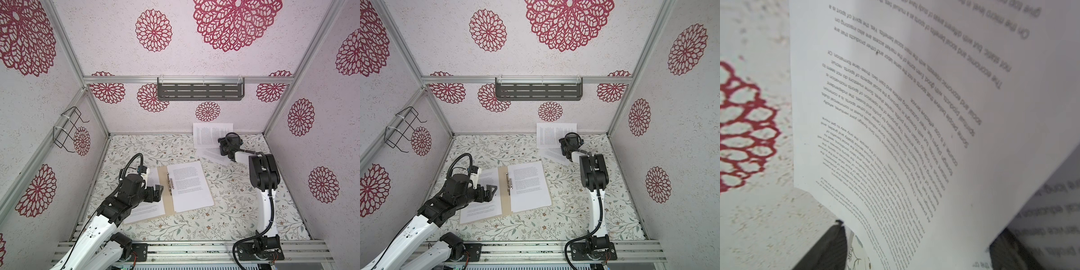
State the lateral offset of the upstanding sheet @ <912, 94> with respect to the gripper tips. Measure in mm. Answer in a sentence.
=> Laterally, the upstanding sheet @ <912, 94> lies away from the gripper tips by 2 millimeters left.
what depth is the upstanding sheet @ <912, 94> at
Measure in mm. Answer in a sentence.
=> The upstanding sheet @ <912, 94> appears at a camera distance of 139 millimeters.
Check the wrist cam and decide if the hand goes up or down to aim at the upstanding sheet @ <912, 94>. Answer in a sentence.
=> For pointing at the upstanding sheet @ <912, 94>, the required shift in the wrist image is up.
